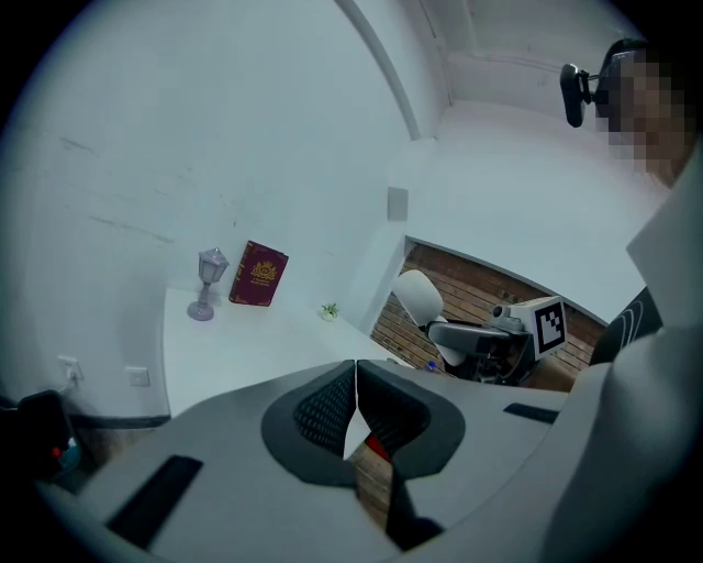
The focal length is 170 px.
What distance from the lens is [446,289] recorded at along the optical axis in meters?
1.013

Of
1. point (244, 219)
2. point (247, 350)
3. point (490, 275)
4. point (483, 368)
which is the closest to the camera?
point (483, 368)

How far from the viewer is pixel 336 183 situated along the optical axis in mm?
682

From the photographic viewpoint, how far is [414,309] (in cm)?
19.5

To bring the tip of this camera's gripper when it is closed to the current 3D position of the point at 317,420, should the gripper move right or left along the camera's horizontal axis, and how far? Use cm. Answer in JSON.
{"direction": "left", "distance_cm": 2.4}

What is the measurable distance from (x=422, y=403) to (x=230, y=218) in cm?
60.3

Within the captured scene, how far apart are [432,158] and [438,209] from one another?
422 mm

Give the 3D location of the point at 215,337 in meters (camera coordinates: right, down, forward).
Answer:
(-0.329, 0.139, 0.321)

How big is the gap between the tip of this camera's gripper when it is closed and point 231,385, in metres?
0.298

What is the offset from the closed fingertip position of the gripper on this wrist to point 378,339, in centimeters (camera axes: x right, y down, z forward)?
(18.3, 39.1, 107.3)

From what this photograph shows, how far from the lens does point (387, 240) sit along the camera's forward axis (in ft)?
3.539

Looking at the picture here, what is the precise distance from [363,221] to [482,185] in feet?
2.780

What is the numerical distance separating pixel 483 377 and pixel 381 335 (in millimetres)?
1053

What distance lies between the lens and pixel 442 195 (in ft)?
3.190

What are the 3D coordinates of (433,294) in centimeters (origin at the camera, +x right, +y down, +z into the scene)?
(9.9, 1.8, 19.2)

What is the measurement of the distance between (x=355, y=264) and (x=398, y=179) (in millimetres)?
611

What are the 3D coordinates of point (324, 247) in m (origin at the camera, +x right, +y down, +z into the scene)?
(-0.135, -0.152, 0.782)

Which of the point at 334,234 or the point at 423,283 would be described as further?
the point at 334,234

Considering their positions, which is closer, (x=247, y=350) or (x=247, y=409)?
(x=247, y=409)

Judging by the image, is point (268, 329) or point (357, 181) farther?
point (357, 181)

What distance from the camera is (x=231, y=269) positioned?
0.492 meters

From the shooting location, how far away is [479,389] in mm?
53

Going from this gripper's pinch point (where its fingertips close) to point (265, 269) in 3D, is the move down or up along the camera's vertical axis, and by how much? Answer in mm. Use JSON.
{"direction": "up", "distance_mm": 88}

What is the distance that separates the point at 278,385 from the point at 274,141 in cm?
65.0

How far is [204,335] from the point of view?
0.985ft

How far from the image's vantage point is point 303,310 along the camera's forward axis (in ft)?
2.524

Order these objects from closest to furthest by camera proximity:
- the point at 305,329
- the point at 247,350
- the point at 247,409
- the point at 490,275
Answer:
1. the point at 247,409
2. the point at 247,350
3. the point at 305,329
4. the point at 490,275
